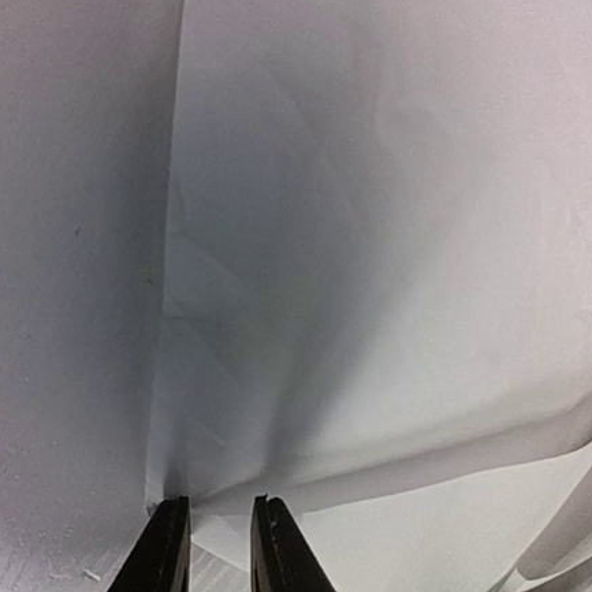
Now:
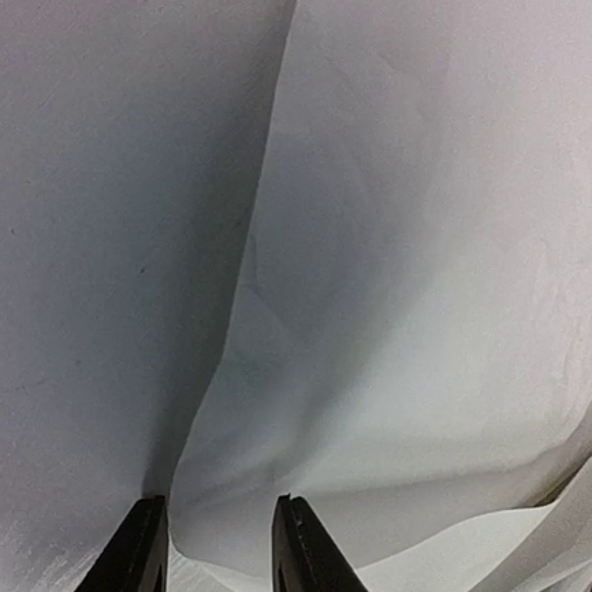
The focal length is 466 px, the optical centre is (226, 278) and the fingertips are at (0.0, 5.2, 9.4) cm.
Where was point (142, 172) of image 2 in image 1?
[60, 132]
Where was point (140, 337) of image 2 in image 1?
[85, 302]
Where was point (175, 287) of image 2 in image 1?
[112, 245]
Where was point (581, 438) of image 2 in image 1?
out of view
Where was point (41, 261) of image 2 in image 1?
out of view
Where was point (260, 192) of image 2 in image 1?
[176, 130]
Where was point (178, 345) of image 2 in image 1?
[125, 306]
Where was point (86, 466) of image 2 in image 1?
[59, 447]
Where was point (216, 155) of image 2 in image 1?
[129, 101]
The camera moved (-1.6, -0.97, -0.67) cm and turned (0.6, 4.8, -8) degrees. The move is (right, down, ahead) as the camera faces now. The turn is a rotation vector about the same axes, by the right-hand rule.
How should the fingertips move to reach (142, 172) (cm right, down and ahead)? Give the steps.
Same point in image 1: (60, 132)
Lens distortion: too large to triangulate
Depth ≈ 7.7 cm
Right of the camera = (x - centre x) × depth / focal length = (142 - 226) × 7.7 / 466 = -1.4 cm
Down from the camera = (y - centre y) × depth / focal length = (172 - 278) × 7.7 / 466 = -1.8 cm
From the fingertips = (right, down, depth) - fingertips = (-1.4, -1.8, 7.7) - (0.0, 5.2, 9.4) = (-1.4, -7.0, -1.7) cm
Between the fingers? no
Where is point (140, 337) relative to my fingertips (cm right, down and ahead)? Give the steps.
Same point in image 1: (85, 302)
Lens distortion: small
With the camera's turn undone = (85, 302) rotated by (-0.6, -4.8, 8) degrees = (39, 284)
Disparity in x = 39 - 140 = -101 px
Pixels from centre = 39 - 226 = -187 px
Depth = (focal length × move right - pixels from centre × move ahead) / disparity = (466 × (-1.6) - (-187) × (-0.67)) / (-101) = (-745.6 - 125.29) / (-101) = -870.89 / (-101) = 8.6 cm
Right of the camera = (x - centre x) × depth / focal length = (140 - 226) × 8.6 / 466 = -1.6 cm
Down from the camera = (y - centre y) × depth / focal length = (337 - 278) × 8.6 / 466 = 1.1 cm
From the fingertips = (right, down, depth) - fingertips = (-1.6, 1.1, 8.6) - (0.0, 5.2, 9.4) = (-1.6, -4.1, -0.8) cm
Between the fingers? no
